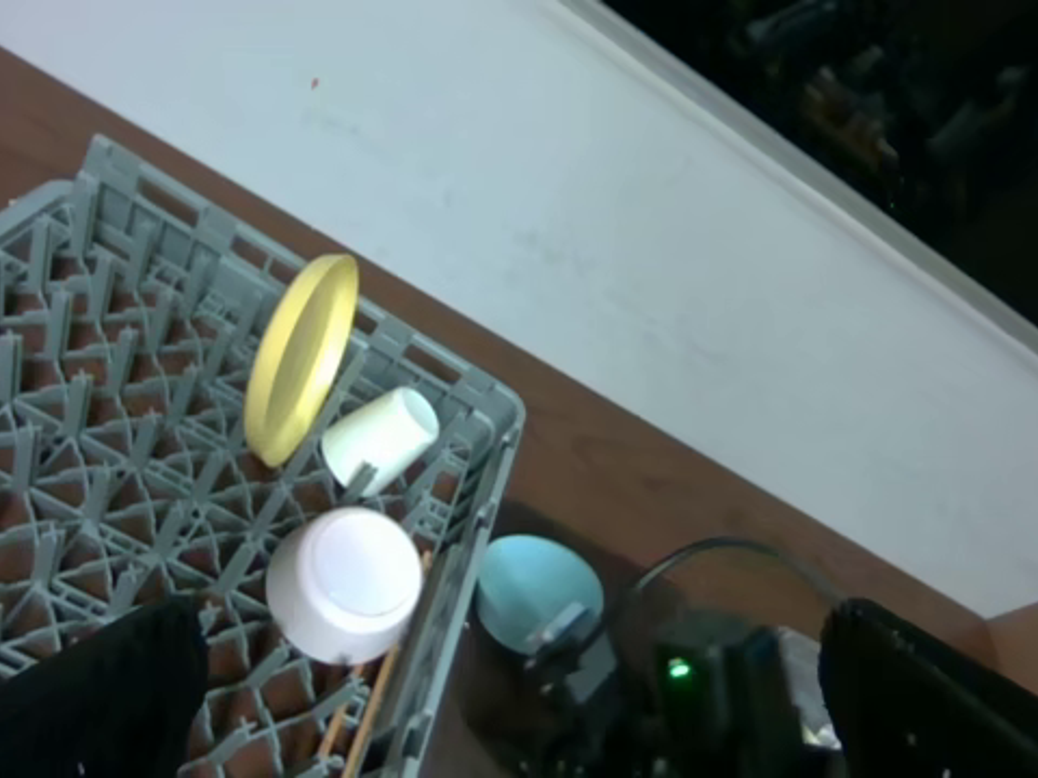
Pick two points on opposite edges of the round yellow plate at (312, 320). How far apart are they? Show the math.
True size ≈ 17.1 cm
Edges: (262, 461), (335, 255)
Size in pixels = √((335 − 262)² + (461 − 255)²) = 219 px
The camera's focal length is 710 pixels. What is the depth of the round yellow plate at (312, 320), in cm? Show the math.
Depth = focal length × true size ÷ size in pixels = 710 × 17.1 ÷ 219 = 55.4 cm
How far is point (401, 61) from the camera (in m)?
0.69
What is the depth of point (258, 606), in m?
0.54
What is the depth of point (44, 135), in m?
0.72
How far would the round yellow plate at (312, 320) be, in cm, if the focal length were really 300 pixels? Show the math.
Depth = focal length × true size ÷ size in pixels = 300 × 17.1 ÷ 219 = 23.4 cm
